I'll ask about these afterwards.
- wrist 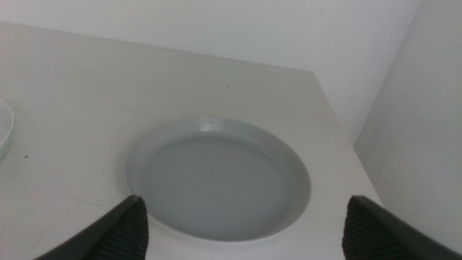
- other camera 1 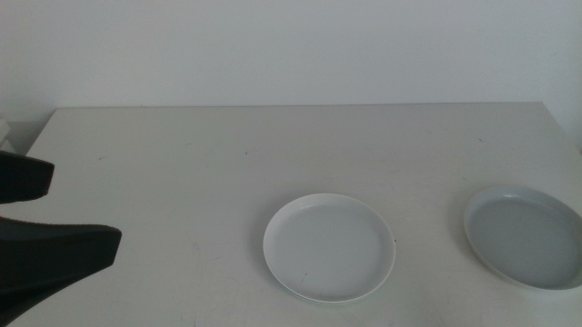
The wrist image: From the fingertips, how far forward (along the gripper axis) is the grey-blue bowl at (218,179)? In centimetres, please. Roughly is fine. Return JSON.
{"value_cm": 20}
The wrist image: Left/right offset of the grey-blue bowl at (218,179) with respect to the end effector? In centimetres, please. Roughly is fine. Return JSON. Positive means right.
{"right_cm": -2}
